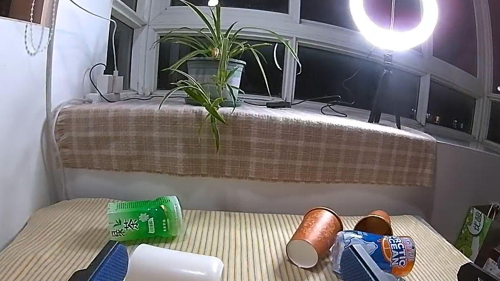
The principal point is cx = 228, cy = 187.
Query: Please state where the white mug is relative to the camera as three numbers (x, y, z) in metres, using axes x right, y down, z forward.
Result: (-0.064, 0.106, 0.232)
